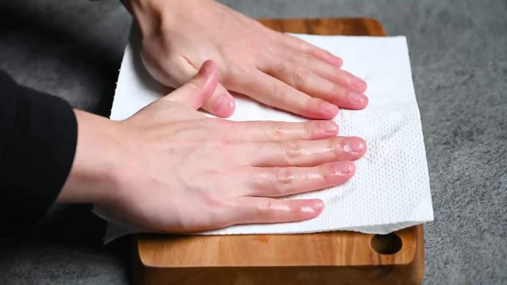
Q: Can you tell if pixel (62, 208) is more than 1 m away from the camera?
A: no
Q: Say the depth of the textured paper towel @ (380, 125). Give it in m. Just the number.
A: 0.659
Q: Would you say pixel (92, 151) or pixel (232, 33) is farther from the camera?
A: pixel (232, 33)
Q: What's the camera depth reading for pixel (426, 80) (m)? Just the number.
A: 0.791
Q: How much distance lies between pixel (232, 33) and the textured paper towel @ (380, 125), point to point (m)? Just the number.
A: 0.129
